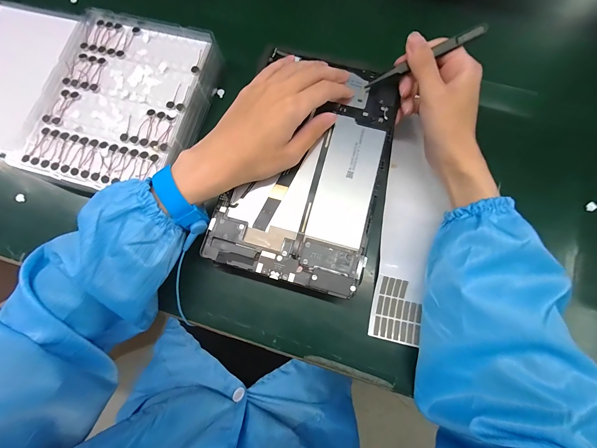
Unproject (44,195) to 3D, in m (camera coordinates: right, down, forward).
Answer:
(-0.324, -0.036, 0.343)

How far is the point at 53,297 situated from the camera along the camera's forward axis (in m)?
0.244

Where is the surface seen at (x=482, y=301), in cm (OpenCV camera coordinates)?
(15.3, 6.4, 22.4)

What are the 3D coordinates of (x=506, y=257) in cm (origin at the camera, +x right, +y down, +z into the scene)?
(17.3, 2.8, 22.4)

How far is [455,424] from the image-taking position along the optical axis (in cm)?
23.7

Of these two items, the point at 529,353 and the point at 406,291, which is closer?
the point at 529,353

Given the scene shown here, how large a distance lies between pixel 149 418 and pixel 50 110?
36.6 centimetres

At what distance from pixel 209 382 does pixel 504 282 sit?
416 millimetres

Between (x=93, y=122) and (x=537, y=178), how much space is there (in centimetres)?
55.6

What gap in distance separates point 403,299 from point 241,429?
0.253m

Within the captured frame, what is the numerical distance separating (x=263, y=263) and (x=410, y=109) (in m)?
0.218

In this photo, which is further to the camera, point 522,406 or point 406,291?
point 406,291

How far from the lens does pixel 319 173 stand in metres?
0.274

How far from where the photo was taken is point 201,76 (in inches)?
12.65

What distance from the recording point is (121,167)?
0.968 ft

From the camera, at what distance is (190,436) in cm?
31.4

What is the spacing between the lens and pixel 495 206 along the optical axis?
24.0 centimetres

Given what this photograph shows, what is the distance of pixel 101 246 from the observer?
0.222 metres

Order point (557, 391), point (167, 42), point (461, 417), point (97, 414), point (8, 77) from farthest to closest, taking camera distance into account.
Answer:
point (8, 77) → point (167, 42) → point (97, 414) → point (461, 417) → point (557, 391)

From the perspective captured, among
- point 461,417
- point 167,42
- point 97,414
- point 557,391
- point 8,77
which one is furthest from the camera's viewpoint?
point 8,77

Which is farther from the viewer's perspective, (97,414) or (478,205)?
(97,414)

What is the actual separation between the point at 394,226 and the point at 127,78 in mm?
360

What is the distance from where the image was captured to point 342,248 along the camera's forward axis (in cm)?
25.5
